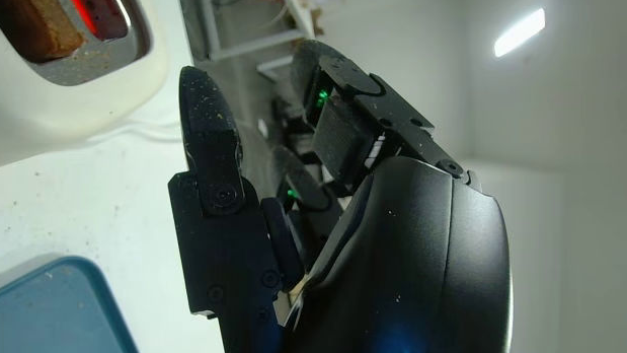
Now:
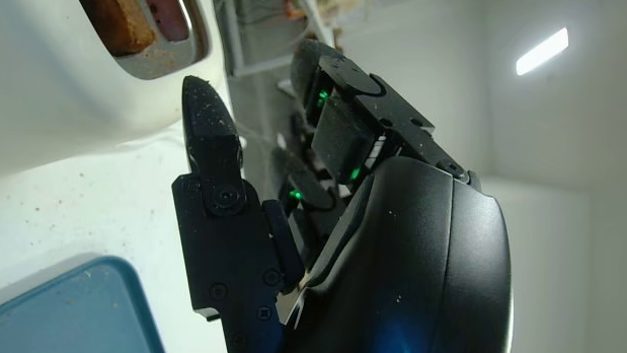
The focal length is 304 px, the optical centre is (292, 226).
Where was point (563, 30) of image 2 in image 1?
[540, 11]
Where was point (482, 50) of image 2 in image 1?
[461, 31]
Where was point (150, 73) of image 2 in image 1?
[79, 77]
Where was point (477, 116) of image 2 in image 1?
[457, 98]
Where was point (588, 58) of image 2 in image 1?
[564, 39]
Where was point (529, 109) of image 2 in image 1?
[507, 90]
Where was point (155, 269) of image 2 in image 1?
[123, 266]
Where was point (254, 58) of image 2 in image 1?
[231, 40]
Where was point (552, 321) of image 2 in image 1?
[528, 296]
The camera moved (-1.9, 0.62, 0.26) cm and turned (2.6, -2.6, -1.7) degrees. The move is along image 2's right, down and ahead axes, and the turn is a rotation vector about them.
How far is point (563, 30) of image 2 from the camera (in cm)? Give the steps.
In image 1: (540, 11)
Lens distortion: too large to triangulate
Depth by eye: about 251.2 cm
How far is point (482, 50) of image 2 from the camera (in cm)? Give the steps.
In image 1: (461, 31)
Lens distortion: small
Without the rotation = (461, 31) rotated by (-2.6, 2.6, 1.7) degrees = (480, 50)
Shift in x = 480 - 482 = -2 px, too small to triangulate
Depth by eye: about 307.1 cm
